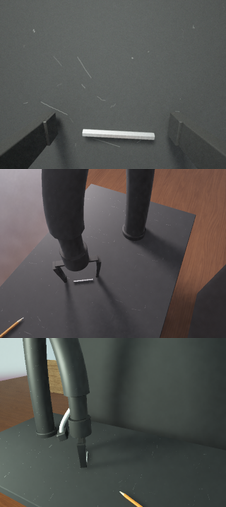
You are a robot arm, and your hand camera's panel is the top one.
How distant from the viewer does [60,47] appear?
84mm

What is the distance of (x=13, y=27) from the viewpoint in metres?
0.081

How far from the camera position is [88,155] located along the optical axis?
11.0 cm

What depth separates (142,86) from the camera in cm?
9.2

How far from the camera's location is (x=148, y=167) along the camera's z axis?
0.373ft

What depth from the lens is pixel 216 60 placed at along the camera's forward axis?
8.7cm

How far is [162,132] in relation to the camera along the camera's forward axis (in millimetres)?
104

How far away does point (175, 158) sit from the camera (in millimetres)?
111

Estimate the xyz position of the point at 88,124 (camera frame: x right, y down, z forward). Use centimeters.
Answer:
(-2.1, 3.5, 10.1)

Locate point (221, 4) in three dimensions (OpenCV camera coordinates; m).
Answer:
(0.073, -0.054, 0.078)

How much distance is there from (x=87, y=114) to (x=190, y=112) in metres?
0.088

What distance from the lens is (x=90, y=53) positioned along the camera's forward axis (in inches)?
3.37

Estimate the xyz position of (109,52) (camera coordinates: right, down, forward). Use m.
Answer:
(-0.002, -0.024, 0.086)
